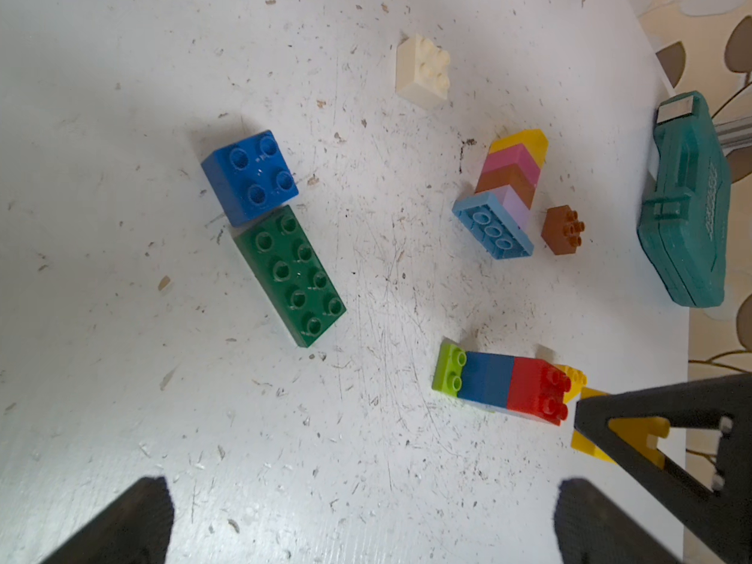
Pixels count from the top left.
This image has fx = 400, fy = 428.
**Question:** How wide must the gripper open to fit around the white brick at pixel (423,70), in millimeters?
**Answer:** It measures about 36 mm.

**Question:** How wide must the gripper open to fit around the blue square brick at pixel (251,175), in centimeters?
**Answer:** It's about 3.5 cm across.

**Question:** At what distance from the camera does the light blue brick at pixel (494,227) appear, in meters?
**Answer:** It's roughly 0.294 m from the lens.

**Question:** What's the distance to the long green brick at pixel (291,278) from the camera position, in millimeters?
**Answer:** 202 mm or so.

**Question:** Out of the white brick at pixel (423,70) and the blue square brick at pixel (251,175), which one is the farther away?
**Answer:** the white brick

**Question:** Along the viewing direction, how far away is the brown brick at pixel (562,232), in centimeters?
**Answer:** The brown brick at pixel (562,232) sits about 36.7 cm away.

